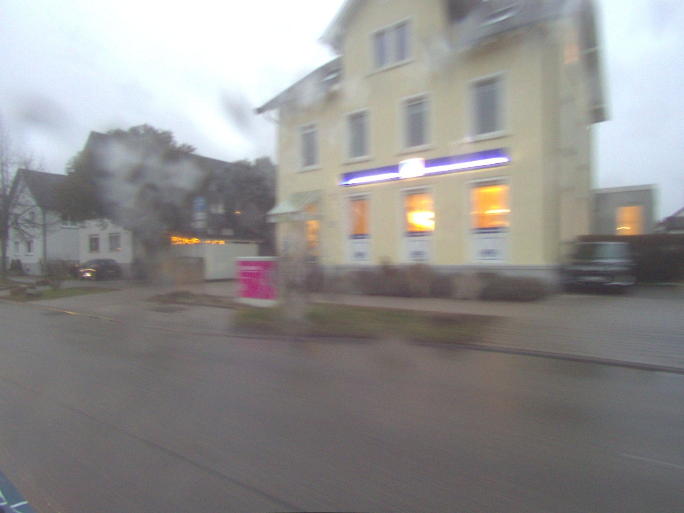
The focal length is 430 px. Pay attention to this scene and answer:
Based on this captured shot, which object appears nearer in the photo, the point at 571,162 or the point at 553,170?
the point at 553,170

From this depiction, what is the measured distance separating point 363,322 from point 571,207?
11.9 m

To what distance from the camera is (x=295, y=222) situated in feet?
59.2

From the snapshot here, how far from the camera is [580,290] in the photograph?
13.4 m

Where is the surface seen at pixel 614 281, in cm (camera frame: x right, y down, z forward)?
(805, 70, 1298)

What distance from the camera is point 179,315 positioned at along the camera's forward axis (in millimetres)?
11815

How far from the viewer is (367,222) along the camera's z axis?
18.6m

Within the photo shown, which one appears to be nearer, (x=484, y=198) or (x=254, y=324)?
(x=254, y=324)

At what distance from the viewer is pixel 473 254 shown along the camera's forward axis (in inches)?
605

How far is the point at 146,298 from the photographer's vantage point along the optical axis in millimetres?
17094

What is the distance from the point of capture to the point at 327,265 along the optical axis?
19.1 meters

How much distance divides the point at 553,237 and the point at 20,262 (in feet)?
154

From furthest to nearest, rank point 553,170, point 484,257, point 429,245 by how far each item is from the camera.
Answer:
1. point 429,245
2. point 484,257
3. point 553,170

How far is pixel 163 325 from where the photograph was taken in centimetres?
1049

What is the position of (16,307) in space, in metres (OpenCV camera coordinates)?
(-12.91, 1.97, 16.33)

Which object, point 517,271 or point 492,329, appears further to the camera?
point 517,271

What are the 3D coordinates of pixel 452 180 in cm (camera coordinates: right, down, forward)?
(401, -268, 1571)

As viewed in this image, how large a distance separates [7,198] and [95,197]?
1144 centimetres

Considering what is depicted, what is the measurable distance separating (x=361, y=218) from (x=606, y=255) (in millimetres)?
9072

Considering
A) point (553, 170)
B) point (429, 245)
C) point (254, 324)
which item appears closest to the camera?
point (254, 324)

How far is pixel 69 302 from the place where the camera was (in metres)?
17.0

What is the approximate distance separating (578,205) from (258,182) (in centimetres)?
1910

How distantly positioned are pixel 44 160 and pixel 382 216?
84.4 feet
